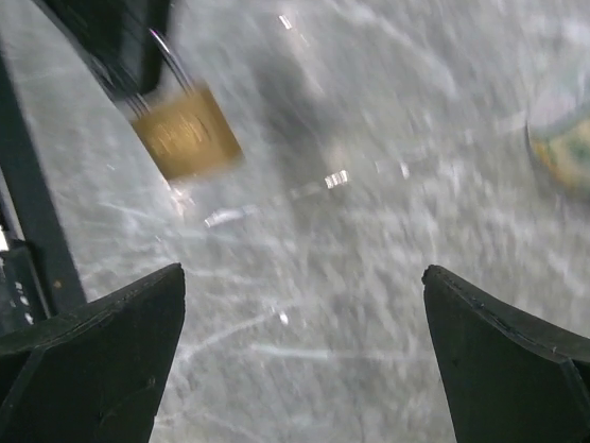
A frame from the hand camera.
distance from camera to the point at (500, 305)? Looks like 4.0 inches.
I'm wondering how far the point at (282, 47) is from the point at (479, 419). Roughly 11.2 inches.
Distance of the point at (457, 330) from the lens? Estimated at 4.3 inches.
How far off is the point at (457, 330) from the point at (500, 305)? Roughly 0.6 inches in a straight line.
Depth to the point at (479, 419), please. Roughly 3.8 inches from the viewpoint.
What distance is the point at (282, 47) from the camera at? The camera is 12.3 inches from the point at (282, 47).
